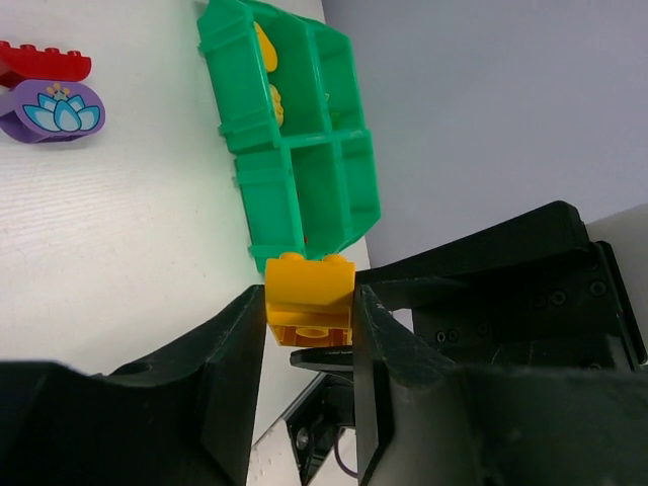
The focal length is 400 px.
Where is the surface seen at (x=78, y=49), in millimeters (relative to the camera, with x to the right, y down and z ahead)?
(-198, -164, 321)

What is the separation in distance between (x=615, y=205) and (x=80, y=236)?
71.3 centimetres

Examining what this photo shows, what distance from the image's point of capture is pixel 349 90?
0.592 meters

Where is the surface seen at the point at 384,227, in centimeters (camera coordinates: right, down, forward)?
(13.0, -4.3, 80.2)

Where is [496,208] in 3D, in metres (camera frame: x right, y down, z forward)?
(0.309, -0.071, 0.690)

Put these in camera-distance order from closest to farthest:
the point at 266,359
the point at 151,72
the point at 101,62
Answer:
the point at 101,62 → the point at 151,72 → the point at 266,359

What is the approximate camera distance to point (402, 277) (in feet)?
0.551

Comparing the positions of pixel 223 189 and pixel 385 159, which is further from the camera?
pixel 385 159

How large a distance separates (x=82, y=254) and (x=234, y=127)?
20.9 centimetres

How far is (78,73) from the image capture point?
29.0cm

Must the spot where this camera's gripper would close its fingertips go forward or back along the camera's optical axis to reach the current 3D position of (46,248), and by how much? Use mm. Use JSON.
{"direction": "forward", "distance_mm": 145}

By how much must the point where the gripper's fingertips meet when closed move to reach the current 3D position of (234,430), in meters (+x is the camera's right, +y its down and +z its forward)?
(-0.015, 0.027, -0.055)

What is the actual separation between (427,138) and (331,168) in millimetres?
282

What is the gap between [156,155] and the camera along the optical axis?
0.380 m

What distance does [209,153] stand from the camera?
0.437 meters

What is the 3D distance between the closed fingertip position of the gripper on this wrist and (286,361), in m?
0.413

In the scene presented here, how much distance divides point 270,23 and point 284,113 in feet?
0.352

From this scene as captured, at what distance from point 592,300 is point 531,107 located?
1.907 ft

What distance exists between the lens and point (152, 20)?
381mm

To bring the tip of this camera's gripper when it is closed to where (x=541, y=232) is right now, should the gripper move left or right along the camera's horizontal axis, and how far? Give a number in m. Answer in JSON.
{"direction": "right", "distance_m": 0.092}

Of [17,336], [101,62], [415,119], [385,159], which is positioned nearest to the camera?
[17,336]

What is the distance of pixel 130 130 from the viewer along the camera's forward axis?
1.171 feet

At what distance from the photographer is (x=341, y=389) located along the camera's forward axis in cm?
59.2

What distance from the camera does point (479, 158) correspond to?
0.680m

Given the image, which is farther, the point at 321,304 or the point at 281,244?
the point at 281,244

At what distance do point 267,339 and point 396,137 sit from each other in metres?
0.449

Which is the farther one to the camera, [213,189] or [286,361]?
[286,361]
